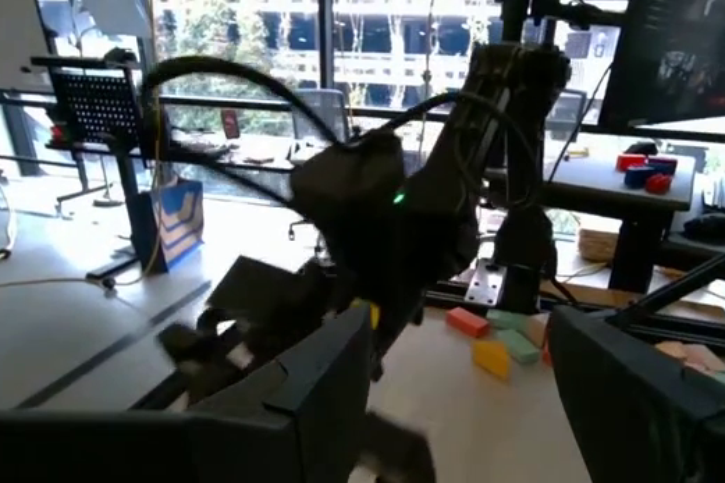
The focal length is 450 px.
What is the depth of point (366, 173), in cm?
25.0
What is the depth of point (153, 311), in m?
2.401
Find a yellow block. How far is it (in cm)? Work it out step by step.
Location: (489, 350)
Edges: (473, 360), (508, 360)
Size in pixels = 508 − 473 = 35 px
True size ≈ 4.7 cm
Depth = focal length × true size / size in pixels = 450 × 4.7 / 35 = 60.4 cm
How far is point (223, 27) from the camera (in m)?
3.372
